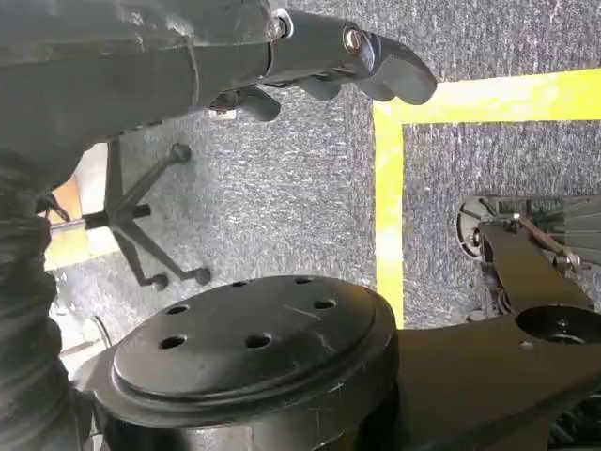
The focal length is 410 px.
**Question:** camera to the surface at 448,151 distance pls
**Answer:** around 0.65 metres

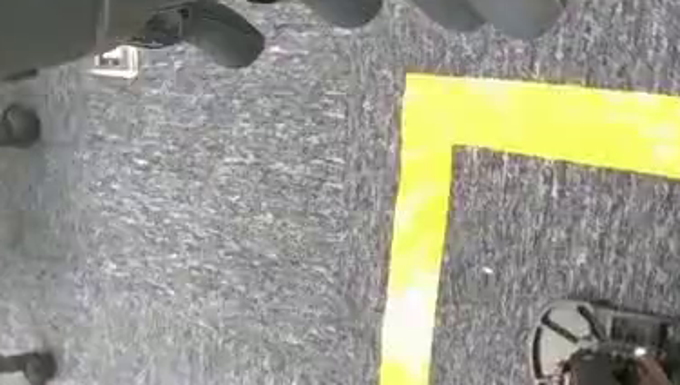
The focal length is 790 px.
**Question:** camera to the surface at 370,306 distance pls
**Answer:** around 0.81 metres

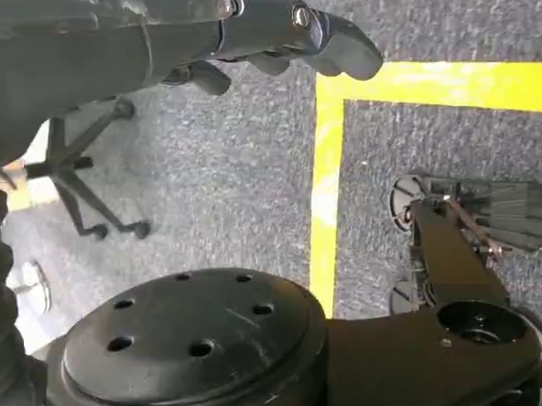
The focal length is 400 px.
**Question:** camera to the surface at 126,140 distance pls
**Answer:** around 1.28 metres

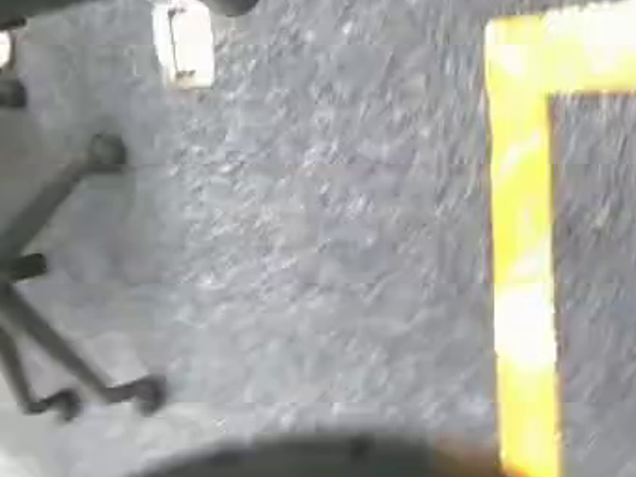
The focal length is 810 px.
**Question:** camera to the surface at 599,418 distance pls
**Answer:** around 0.69 metres

